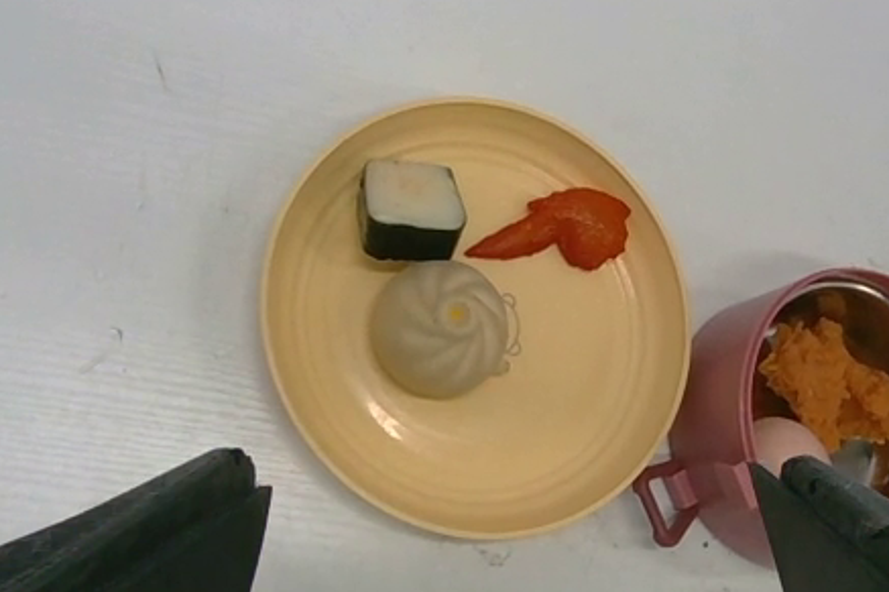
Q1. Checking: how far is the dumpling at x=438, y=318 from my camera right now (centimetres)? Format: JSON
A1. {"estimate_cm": 36.8}

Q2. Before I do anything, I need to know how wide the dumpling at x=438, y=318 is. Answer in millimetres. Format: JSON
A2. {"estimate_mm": 58}

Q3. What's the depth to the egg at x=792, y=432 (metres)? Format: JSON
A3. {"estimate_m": 0.422}

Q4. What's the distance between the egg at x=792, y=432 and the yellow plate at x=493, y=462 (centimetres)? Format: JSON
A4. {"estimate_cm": 14.4}

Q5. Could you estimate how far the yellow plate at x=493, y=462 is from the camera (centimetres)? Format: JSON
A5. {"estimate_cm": 40.3}

